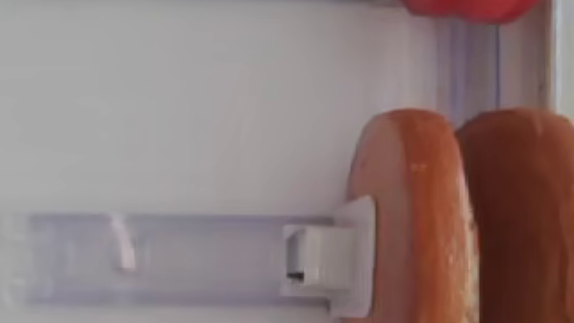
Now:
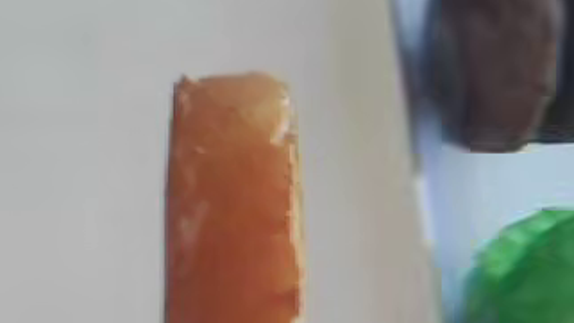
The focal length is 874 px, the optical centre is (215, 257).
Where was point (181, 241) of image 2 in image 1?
moved
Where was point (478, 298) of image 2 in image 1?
out of view
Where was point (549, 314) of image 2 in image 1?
out of view
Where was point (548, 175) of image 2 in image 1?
out of view
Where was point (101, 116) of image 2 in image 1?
out of view
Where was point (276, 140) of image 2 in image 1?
moved
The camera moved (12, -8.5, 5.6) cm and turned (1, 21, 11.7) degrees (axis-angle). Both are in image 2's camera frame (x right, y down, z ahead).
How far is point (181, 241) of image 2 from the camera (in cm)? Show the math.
Same point in image 1: it moved, so can't triangulate
Estimated depth ≈ 9.2 cm
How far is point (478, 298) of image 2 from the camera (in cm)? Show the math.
Same point in image 1: out of view, so can't triangulate
Estimated depth ≈ 39.3 cm
